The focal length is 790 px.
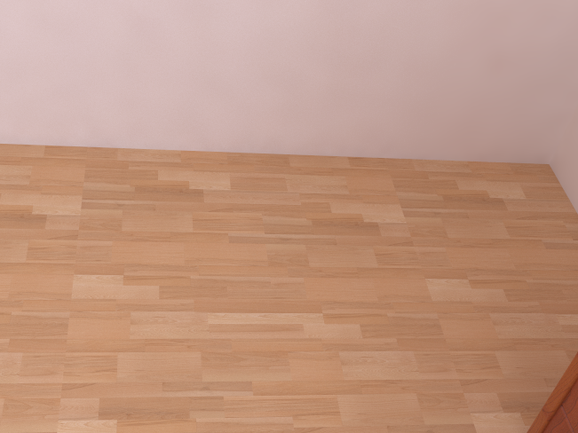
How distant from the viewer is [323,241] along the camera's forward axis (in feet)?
6.32

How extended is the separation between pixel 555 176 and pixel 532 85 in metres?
0.31

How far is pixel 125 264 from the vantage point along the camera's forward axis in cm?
177

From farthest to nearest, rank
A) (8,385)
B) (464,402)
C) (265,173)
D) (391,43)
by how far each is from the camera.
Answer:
(265,173), (391,43), (464,402), (8,385)

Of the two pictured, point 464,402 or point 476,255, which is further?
point 476,255

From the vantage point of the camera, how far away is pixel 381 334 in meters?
1.74

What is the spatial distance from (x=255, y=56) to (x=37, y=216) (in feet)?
2.14

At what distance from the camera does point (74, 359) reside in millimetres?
1569

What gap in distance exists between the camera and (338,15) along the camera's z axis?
1.88 m

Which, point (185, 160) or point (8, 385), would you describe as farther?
point (185, 160)

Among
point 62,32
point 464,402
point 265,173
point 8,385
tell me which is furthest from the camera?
point 265,173

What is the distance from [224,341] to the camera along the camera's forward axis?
1661 millimetres

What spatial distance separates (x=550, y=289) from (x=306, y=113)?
0.75 m

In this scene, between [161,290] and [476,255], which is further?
[476,255]

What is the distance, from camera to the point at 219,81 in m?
1.97

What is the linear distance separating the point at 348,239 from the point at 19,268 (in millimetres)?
776

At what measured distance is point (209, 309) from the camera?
1.72 metres

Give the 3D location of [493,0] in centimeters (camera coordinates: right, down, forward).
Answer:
(49, -52, 190)

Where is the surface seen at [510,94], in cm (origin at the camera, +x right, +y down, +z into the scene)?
(59, -33, 211)

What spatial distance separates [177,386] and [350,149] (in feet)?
2.93

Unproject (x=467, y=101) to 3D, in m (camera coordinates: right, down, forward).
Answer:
(0.48, -0.31, 2.11)

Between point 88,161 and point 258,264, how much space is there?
0.54m

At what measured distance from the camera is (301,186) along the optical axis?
6.77ft
